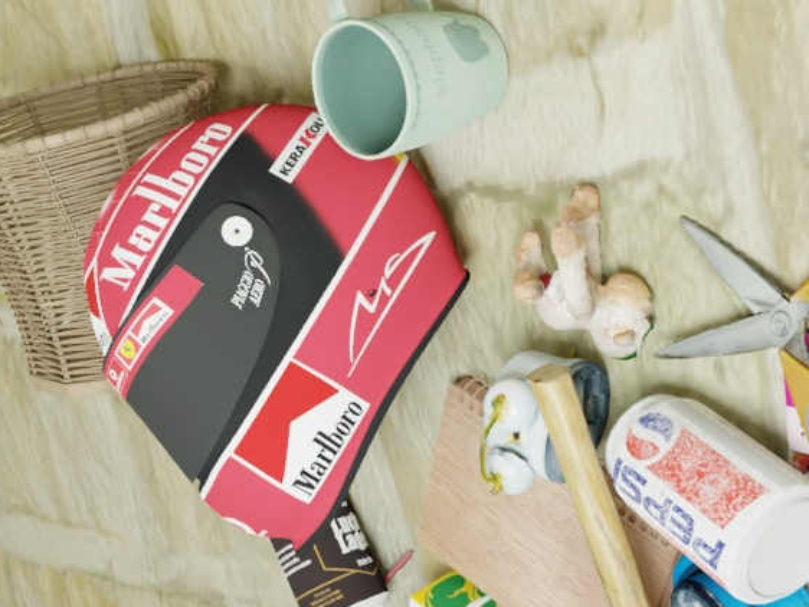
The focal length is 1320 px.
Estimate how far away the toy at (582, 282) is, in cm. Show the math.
Edges: (524, 233), (635, 356)
True span ~ 10.2 cm
Apparent span = sqrt((635 - 524)**2 + (356 - 233)**2) = 166 px
Distance = focal length * true span / apparent span = 1320 * 10.2 / 166 = 81.1 cm
